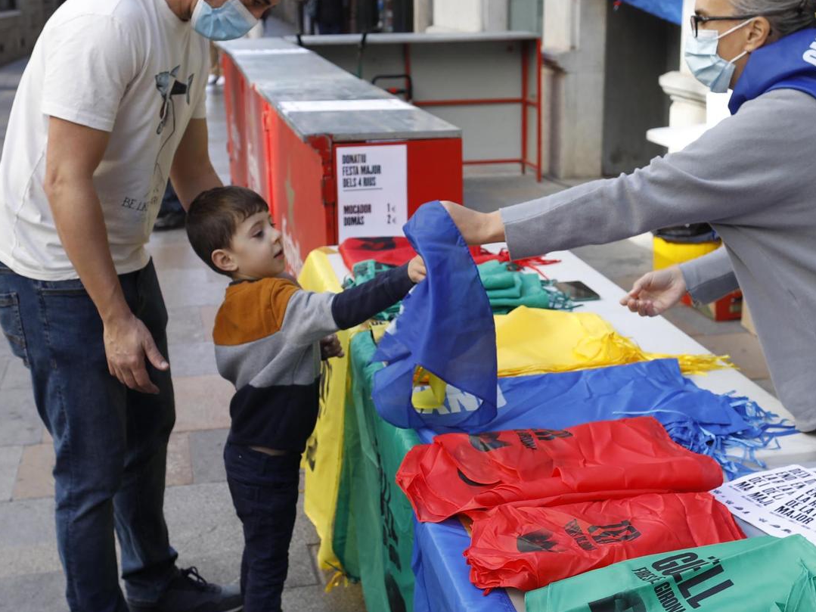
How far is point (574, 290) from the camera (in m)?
3.816
